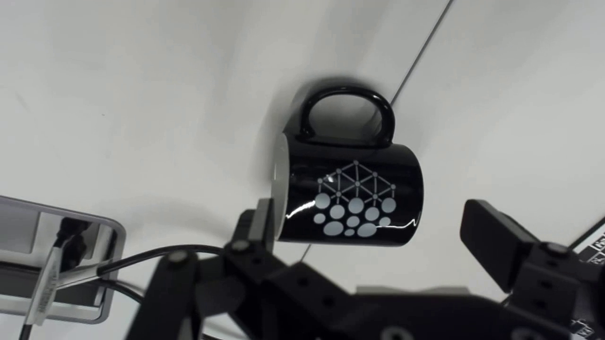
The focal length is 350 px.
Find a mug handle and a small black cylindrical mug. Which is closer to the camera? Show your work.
Mug handle: at (383, 138), depth ≈ 27.2 cm
Small black cylindrical mug: at (347, 192), depth ≈ 23.3 cm
Depths: 23.3 < 27.2
Answer: small black cylindrical mug
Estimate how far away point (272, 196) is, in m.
0.300
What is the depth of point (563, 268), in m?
0.106
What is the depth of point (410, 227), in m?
0.252
